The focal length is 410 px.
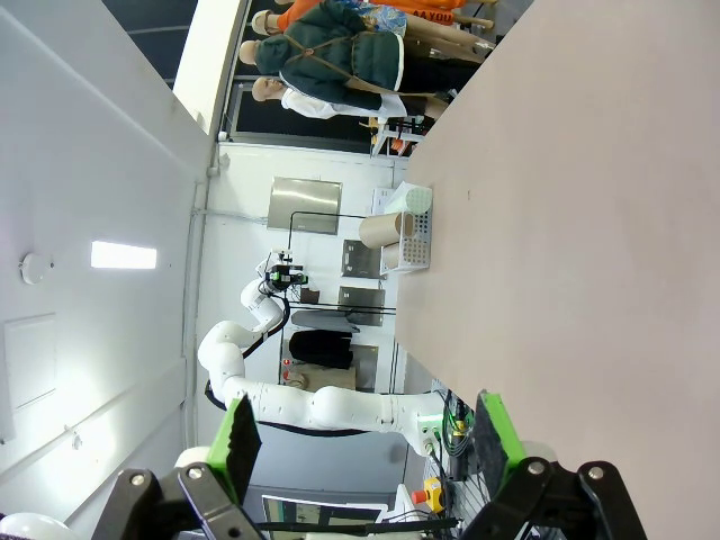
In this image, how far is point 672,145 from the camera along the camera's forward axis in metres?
0.240

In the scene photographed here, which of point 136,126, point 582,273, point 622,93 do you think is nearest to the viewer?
point 622,93

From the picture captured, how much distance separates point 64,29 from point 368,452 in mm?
4451

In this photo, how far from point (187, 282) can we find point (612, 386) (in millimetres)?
4316

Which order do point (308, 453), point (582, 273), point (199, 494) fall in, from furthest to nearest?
point (308, 453)
point (582, 273)
point (199, 494)

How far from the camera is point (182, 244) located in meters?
3.882

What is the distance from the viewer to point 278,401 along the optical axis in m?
1.043

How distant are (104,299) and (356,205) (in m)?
2.795

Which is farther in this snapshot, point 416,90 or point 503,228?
point 416,90

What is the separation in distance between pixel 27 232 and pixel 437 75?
2.273 metres

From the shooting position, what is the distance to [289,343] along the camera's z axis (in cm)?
419.7

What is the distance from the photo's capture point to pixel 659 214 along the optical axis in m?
0.259

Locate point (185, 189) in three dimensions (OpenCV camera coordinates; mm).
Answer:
(-1764, -949, 3743)

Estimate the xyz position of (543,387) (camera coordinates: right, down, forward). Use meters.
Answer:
(0.205, 0.116, 0.419)

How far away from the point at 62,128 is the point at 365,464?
4.097 meters

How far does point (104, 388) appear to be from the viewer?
2.402 m

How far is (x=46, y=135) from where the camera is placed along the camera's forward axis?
1.518m

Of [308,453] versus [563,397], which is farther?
[308,453]

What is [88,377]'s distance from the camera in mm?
2190

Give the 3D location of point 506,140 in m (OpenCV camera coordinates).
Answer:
(0.214, -0.213, 0.551)

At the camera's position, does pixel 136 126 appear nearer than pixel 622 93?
No

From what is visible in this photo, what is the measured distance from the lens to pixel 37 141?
1460 millimetres

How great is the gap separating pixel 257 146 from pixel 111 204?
2243mm
